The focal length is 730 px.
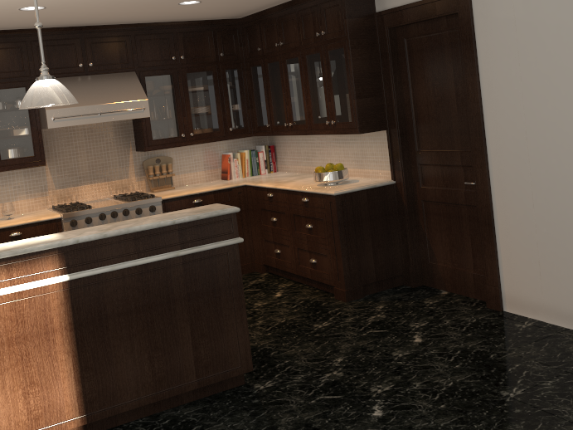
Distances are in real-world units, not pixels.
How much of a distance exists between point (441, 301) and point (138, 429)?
259 centimetres

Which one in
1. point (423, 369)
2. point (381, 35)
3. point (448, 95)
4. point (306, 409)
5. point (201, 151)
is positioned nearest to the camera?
point (306, 409)

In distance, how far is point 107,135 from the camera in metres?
7.32

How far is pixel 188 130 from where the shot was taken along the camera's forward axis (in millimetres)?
7402

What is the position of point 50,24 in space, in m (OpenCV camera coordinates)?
(-2.10, -1.69, 6.45)

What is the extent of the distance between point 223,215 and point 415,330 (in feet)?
5.59

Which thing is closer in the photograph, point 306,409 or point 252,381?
point 306,409

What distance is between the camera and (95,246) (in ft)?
13.3

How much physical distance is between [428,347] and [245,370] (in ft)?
3.96

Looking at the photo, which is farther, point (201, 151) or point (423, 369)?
point (201, 151)

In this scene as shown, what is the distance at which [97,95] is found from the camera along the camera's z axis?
22.1 ft

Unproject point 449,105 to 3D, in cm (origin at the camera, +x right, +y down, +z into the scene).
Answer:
(126, -84, 556)

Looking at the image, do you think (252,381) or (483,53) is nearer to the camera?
(252,381)

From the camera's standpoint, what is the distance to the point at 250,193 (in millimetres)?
7359

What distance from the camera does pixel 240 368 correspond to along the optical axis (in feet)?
14.8

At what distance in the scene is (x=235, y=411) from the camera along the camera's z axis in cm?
426

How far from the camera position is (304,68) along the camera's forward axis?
21.7ft

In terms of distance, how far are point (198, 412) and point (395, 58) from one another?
3.22 m

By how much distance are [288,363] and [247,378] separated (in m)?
0.31

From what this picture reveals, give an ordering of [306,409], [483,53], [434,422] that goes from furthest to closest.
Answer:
[483,53], [306,409], [434,422]

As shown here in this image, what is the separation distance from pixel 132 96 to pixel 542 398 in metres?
4.53

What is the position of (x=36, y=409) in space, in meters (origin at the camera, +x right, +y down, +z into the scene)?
(-1.29, 1.00, 3.99)

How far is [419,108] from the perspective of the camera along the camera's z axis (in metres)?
5.89
